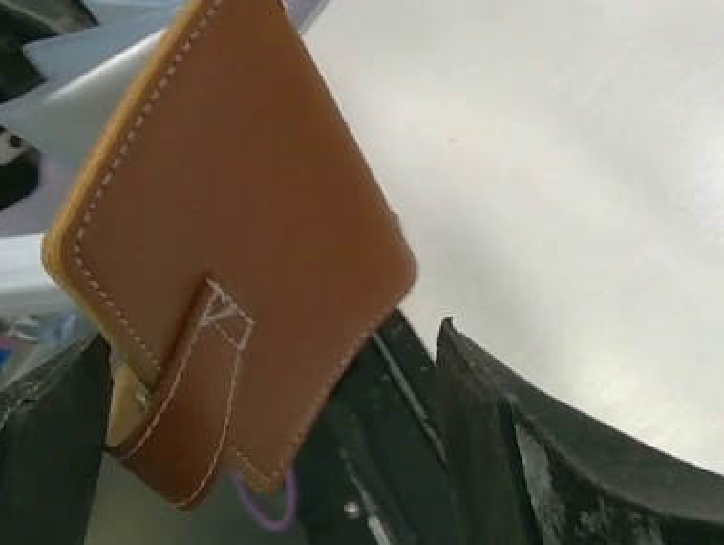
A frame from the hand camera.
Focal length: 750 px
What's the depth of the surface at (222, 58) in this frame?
5.2 inches
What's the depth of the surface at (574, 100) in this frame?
19.9 inches
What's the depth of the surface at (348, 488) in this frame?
21.4 inches
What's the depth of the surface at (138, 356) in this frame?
4.9 inches
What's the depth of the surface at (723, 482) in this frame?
3.1 inches
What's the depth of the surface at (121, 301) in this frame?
4.7 inches
